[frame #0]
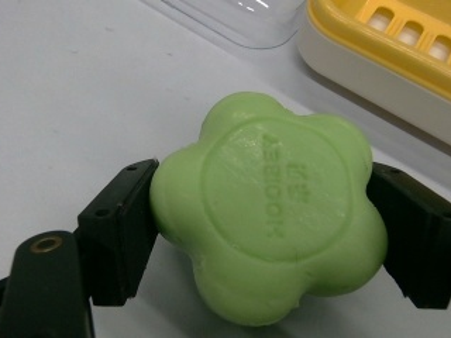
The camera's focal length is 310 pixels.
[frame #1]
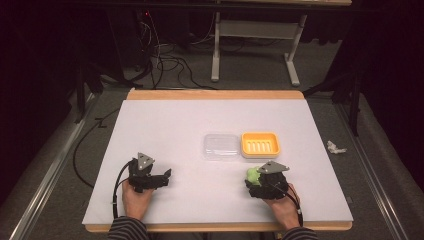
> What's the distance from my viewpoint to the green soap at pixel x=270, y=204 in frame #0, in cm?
Around 7 cm.
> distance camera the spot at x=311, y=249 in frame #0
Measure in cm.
Around 7 cm.
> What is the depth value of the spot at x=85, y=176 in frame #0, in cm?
Around 13 cm.
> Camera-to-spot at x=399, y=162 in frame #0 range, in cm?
Around 14 cm.
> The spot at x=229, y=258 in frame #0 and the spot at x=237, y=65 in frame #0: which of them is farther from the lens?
The spot at x=237, y=65 in frame #0.
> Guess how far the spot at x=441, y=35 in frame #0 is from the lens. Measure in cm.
Around 16 cm.
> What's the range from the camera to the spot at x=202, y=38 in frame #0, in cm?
Around 16 cm.
